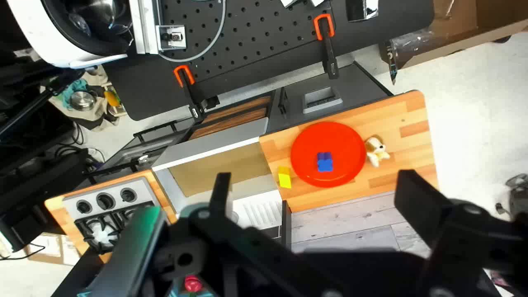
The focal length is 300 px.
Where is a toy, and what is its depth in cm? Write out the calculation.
Position in the image: (376, 151)
Endpoints: (369, 138), (381, 161)
Size in the image = sqrt((381 - 369)^2 + (161 - 138)^2) = 26 px
Actual size: about 6.7 cm
Distance from the camera = focal length * actual size / size in the image = 300 * 6.7 / 26 = 77.3 cm
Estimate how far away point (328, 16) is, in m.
0.53
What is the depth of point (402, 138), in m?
0.74
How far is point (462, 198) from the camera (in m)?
1.36
